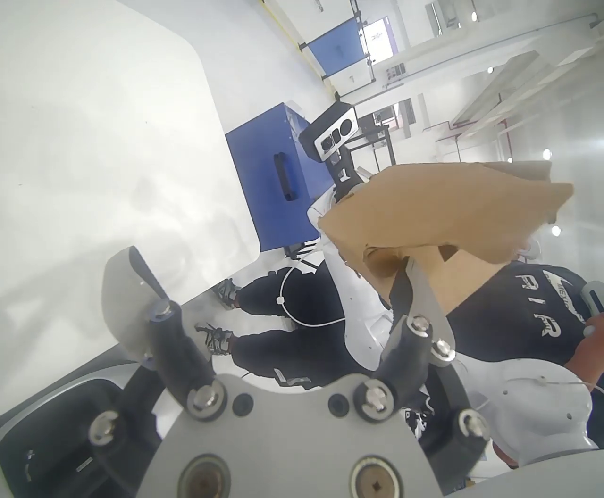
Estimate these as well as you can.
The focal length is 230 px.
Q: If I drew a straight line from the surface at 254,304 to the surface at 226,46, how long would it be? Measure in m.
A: 2.33
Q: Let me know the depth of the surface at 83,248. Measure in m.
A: 0.29
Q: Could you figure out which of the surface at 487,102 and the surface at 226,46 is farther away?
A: surface at 487,102
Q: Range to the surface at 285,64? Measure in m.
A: 3.16
